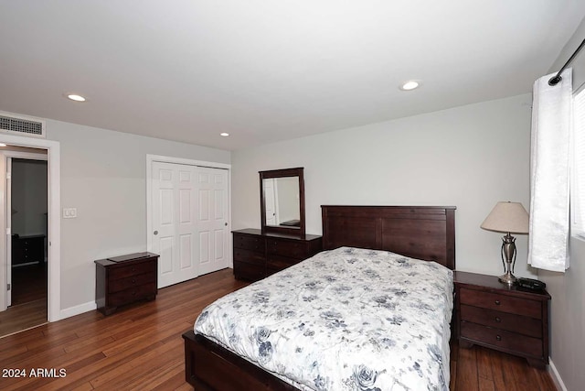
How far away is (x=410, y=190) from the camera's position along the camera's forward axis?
3020mm

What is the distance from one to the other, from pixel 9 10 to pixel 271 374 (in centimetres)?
234

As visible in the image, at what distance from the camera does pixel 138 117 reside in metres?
2.88

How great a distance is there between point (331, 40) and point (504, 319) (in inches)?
101

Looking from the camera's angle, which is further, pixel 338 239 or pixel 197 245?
pixel 197 245

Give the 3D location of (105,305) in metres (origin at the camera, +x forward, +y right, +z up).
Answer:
(3.01, -2.24, -1.32)

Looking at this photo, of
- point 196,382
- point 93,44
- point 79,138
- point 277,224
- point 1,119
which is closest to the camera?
point 93,44

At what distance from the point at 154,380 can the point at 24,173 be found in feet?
21.2

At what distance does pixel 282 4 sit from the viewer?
122cm

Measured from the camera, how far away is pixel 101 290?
3133 millimetres

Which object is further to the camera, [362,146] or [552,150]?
[362,146]

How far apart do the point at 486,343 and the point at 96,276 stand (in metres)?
4.37

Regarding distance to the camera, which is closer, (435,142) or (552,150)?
(552,150)

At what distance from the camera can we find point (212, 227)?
4750 millimetres

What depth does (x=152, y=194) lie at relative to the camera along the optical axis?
3.85 meters

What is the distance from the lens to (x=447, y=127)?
2781mm

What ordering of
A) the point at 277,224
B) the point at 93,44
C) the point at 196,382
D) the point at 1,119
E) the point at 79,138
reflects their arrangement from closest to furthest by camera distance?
1. the point at 93,44
2. the point at 196,382
3. the point at 1,119
4. the point at 79,138
5. the point at 277,224

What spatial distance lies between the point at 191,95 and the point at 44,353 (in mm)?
2711

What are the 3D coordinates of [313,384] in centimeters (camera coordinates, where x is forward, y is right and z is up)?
(127, 11, -95)

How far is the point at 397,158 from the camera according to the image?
10.2 ft

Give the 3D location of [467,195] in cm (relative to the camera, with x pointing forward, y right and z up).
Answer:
(268, 187, 0)

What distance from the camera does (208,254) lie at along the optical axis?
4.68 metres

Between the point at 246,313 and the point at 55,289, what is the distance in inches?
109
